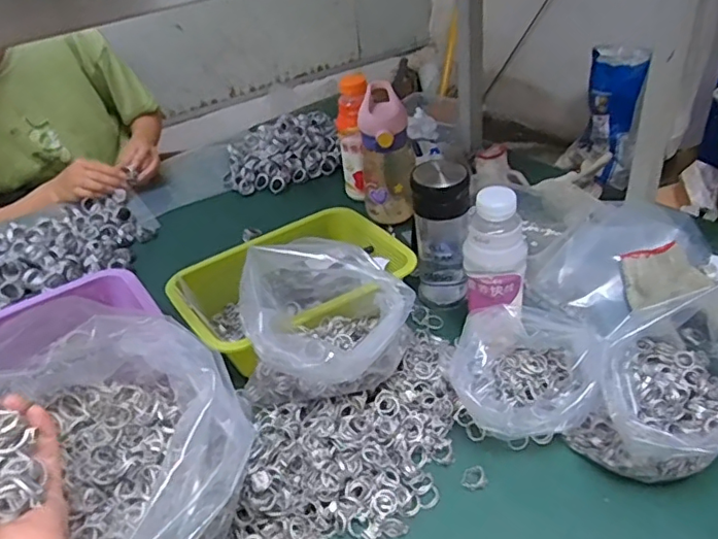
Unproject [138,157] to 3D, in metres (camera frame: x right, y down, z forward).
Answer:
(-0.389, -0.199, 1.067)

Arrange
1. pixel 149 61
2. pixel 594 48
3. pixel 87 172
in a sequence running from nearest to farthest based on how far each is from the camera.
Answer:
pixel 87 172 → pixel 149 61 → pixel 594 48

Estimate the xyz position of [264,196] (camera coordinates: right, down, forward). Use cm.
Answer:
(-16.3, -12.7, 102.9)

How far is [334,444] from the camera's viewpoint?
1.819 feet

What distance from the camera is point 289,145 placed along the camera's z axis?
1072 mm

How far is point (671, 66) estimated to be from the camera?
0.68 metres

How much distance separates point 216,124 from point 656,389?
2000mm

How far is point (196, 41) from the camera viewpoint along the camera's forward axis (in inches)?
79.08

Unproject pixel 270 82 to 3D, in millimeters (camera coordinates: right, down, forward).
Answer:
(-329, -702, 2222)

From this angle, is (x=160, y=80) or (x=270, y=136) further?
(x=160, y=80)

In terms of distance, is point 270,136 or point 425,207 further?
point 270,136

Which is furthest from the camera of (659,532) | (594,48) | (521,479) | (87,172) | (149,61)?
(594,48)

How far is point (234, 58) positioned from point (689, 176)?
5.131ft

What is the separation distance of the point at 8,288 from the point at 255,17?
5.047ft

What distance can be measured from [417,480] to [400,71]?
240.1 centimetres

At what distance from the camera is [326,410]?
56.7 centimetres

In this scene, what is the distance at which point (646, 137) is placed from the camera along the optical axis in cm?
78.4

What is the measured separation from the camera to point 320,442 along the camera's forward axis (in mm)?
553

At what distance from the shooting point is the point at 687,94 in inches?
27.69

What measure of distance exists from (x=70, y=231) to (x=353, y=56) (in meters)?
1.91

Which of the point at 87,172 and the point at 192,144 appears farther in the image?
the point at 192,144

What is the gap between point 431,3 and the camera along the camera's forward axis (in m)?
2.58

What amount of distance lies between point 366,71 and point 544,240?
1.99 meters
